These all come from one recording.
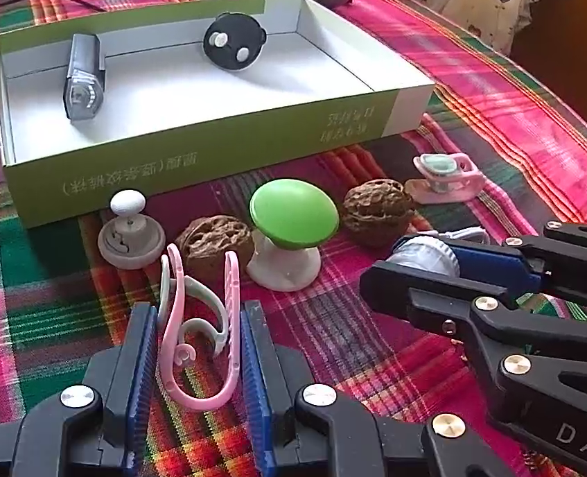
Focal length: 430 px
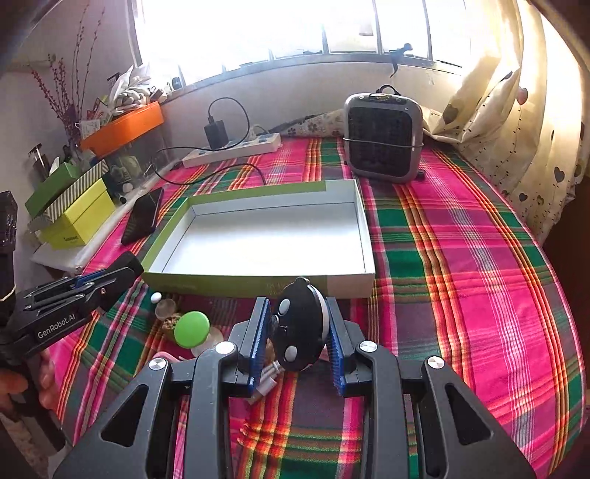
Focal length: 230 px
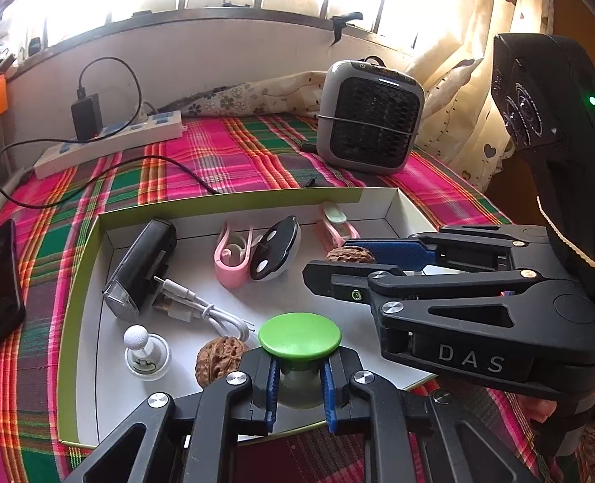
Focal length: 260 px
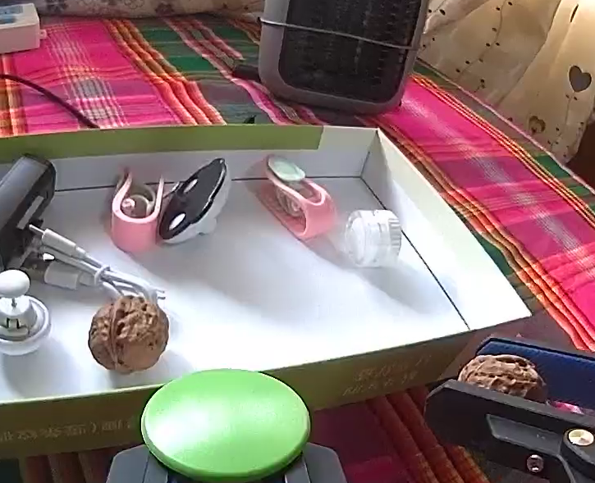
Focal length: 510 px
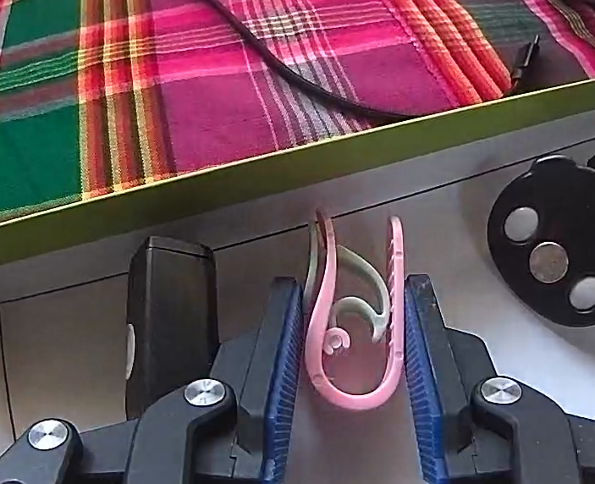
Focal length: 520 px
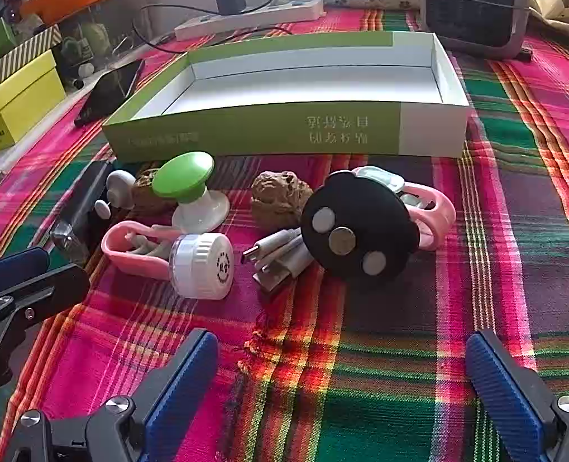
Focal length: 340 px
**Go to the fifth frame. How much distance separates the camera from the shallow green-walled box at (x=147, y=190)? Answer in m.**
0.112 meters

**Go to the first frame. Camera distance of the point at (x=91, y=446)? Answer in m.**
0.067 meters

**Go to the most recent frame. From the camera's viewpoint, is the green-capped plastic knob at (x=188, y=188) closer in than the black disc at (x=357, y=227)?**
No

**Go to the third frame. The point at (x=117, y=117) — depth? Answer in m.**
0.349 meters

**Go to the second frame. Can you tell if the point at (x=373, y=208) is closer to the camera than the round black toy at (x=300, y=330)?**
No

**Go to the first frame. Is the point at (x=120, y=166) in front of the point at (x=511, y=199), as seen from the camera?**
Yes

